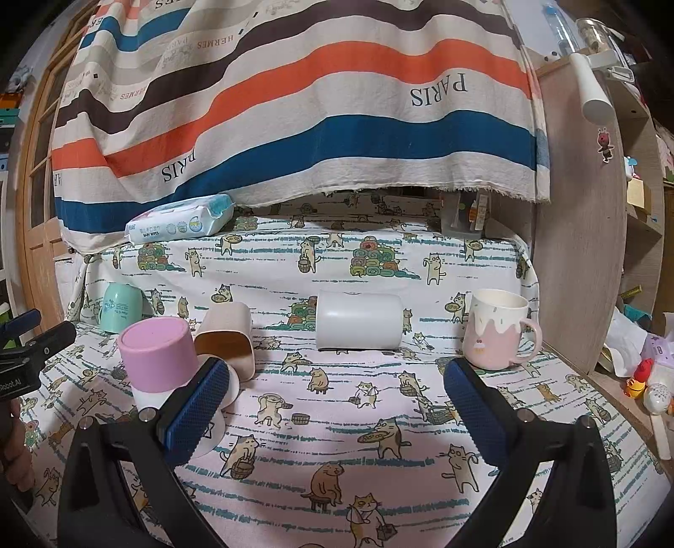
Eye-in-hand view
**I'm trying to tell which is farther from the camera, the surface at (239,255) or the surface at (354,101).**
The surface at (239,255).

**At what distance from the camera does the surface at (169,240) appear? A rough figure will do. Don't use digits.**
Thirty-nine centimetres.

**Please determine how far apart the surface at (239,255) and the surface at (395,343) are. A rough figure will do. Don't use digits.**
Twenty-seven centimetres.

